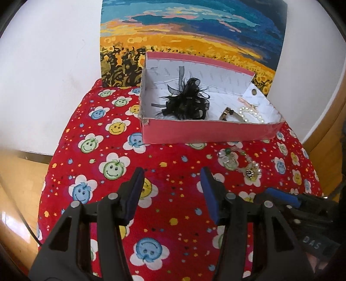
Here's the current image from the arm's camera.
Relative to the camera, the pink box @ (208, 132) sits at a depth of 177mm.
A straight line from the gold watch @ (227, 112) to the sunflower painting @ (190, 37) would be 186mm long.
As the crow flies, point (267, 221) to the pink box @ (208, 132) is 140mm.
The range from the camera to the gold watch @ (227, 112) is 221mm.
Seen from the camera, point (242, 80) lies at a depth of 288mm.
